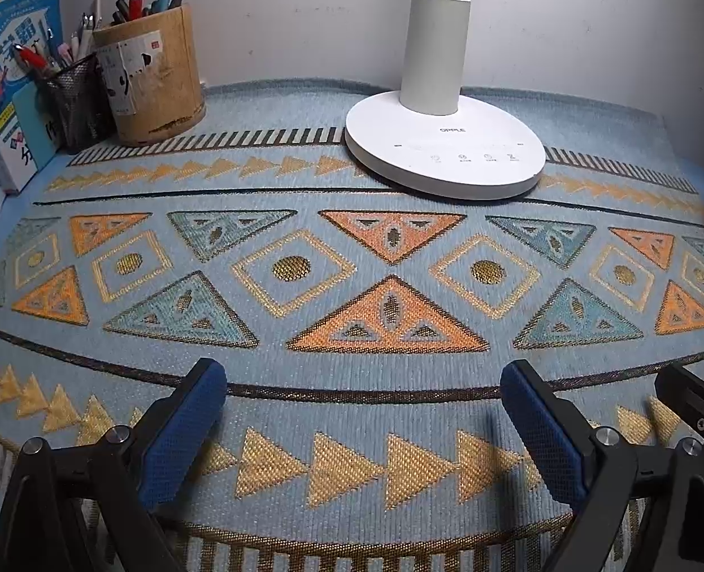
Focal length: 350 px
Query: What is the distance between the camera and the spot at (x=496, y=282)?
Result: 16.7 cm.
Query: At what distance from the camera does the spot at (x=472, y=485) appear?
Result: 10.8 cm.
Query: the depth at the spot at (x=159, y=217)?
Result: 19.8 cm.
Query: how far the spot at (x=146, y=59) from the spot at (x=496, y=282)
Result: 30.6 cm.
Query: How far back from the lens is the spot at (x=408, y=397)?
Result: 13.1 cm.
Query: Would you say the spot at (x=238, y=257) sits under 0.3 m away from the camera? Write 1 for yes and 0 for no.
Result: 1
